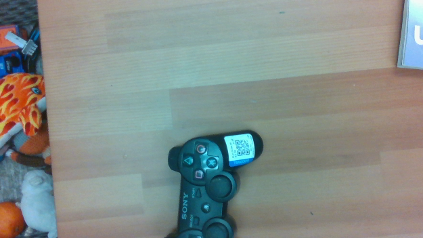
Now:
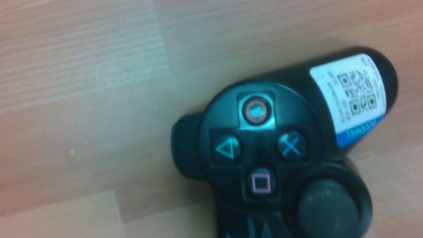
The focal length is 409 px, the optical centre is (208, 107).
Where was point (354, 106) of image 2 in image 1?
[239, 152]
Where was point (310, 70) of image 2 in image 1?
[225, 137]
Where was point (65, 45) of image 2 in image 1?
[130, 110]
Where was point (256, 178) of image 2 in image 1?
[197, 172]
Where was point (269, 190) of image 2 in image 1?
[201, 178]
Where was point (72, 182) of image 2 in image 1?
[123, 168]
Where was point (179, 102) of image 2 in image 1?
[174, 141]
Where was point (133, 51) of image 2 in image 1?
[158, 117]
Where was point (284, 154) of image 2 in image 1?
[208, 165]
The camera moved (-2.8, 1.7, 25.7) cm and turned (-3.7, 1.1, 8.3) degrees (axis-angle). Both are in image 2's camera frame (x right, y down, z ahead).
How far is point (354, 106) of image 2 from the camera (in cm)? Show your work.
Match in image 1: (239, 152)
Lens distortion: small
Without the rotation = (239, 152) rotated by (3.7, -1.1, -8.3) degrees = (235, 121)
Parallax in x = 235 - 354 = -119 px
Pixels from centre = 235 - 208 = 27 px
Depth = (focal length * move right - pixels from centre * move ahead) / parallax = (409 * (-2.8) - 27 * 25.7) / (-119) = (-1145.2 - 693.9) / (-119) = -1839.1 / (-119) = 15.5 cm
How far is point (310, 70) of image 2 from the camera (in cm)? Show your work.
Match in image 1: (225, 137)
Lens distortion: small
Without the rotation = (225, 137) rotated by (3.7, -1.1, -8.3) degrees = (219, 108)
Parallax in x = 219 - 310 = -91 px
Pixels from centre = 219 - 208 = 11 px
Depth = (focal length * move right - pixels from centre * move ahead) / parallax = (409 * (-2.8) - 11 * 25.7) / (-91) = (-1145.2 - 282.7) / (-91) = -1427.9 / (-91) = 15.7 cm
